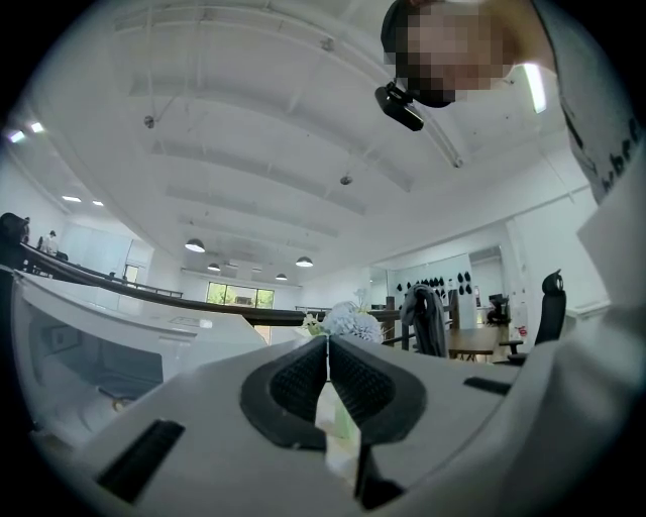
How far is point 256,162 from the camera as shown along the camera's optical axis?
2.658 m

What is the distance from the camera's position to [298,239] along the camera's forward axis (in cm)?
535.6

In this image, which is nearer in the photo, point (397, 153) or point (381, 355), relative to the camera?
point (381, 355)

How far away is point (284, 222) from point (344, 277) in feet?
8.576

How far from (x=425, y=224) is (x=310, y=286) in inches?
188.04

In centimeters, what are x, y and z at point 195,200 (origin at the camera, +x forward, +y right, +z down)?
(317.0, -346.5, -154.8)

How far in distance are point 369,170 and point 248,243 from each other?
4.580m

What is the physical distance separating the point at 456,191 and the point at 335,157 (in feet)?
8.208

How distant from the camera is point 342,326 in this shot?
206 mm

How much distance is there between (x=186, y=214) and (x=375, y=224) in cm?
567.4

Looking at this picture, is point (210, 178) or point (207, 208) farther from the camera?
point (207, 208)

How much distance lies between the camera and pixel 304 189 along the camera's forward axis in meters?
3.286

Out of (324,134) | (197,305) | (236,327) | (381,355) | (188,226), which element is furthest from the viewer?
(188,226)

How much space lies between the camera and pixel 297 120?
183.7 centimetres

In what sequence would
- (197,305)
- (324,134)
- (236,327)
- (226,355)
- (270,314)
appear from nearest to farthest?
1. (226,355)
2. (236,327)
3. (197,305)
4. (270,314)
5. (324,134)

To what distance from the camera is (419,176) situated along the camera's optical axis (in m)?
2.693

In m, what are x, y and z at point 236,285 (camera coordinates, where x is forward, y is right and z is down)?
(5.651, -3.627, 1.106)

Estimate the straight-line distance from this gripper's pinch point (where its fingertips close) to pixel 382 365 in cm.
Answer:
5.2

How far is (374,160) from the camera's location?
2.509 m

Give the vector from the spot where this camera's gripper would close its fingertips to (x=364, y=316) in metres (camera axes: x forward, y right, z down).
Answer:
(0.119, 0.055, 0.040)

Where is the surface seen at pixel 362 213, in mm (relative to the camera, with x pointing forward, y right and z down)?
(4049, 1043, -1245)

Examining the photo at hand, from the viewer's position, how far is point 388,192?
3.320 metres

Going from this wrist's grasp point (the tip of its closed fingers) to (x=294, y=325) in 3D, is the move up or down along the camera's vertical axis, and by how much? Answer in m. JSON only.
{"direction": "down", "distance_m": 0.285}

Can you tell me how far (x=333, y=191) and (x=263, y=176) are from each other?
1627 millimetres

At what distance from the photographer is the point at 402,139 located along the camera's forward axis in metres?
2.007

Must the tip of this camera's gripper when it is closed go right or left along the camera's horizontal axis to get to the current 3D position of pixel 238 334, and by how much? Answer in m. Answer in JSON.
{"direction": "left", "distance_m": 0.125}

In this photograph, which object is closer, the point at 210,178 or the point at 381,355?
the point at 381,355
